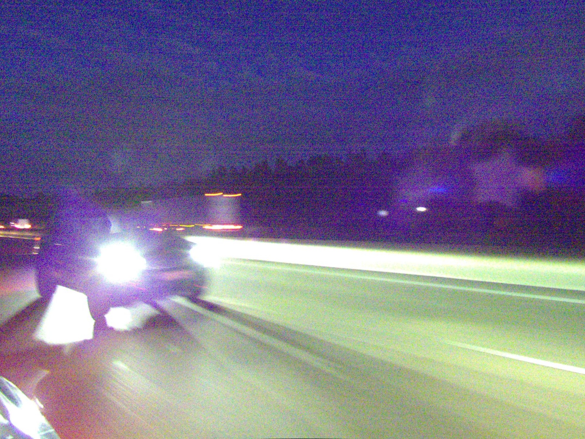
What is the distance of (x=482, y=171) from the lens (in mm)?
34652

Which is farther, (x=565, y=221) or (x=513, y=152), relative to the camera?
(x=513, y=152)

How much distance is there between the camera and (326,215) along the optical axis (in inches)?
1700

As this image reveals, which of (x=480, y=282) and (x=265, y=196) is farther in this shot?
(x=265, y=196)

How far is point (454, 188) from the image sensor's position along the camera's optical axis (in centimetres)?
3468

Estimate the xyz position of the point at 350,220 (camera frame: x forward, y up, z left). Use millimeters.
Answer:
(39640, -105, -6382)

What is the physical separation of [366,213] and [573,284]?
3266 cm

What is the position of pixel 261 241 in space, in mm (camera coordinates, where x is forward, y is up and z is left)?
(13948, -829, 1149)

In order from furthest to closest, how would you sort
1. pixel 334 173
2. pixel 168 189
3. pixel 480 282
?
pixel 168 189
pixel 334 173
pixel 480 282

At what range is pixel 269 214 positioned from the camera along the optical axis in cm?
4961

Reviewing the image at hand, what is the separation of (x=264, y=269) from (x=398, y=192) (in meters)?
30.4

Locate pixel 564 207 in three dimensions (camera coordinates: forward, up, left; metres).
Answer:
(30.35, 0.98, -23.34)

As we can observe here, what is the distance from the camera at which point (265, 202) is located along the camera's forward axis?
49965 mm

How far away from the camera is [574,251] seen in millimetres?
7325

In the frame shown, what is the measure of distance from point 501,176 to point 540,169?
313 centimetres

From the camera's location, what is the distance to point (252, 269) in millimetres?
11369

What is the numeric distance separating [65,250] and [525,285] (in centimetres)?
1034

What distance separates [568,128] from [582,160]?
30.0 ft

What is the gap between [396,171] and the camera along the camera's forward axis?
4660 centimetres

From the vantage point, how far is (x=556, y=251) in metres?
7.56

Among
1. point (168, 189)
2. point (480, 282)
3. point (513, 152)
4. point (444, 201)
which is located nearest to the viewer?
point (480, 282)

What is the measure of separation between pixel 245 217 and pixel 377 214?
13.9 metres

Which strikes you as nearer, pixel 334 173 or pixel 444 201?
pixel 444 201
